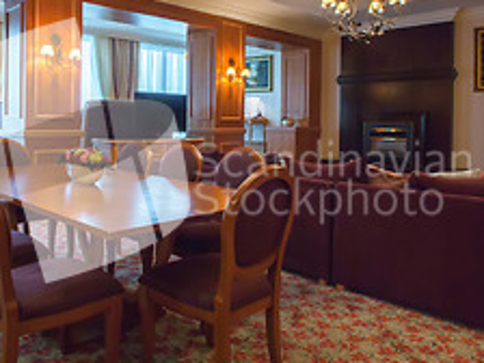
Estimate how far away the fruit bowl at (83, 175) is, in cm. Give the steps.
Edges: (67, 171), (104, 174)
Actual size ≈ 20.5 cm
Size in the image = √((104 − 67)² + (174 − 171)²) = 37 px
Focal length ≈ 470 px
Distance from the camera = focal length × actual size / size in the image = 470 × 20.5 / 37 = 260.4 cm
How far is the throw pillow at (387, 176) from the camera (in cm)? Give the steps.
Edges: (366, 173), (407, 184)
Actual size ≈ 26.7 cm
Size in the image = √((407 − 366)² + (184 − 173)²) = 42 px
Distance from the camera = focal length × actual size / size in the image = 470 × 26.7 / 42 = 298.8 cm
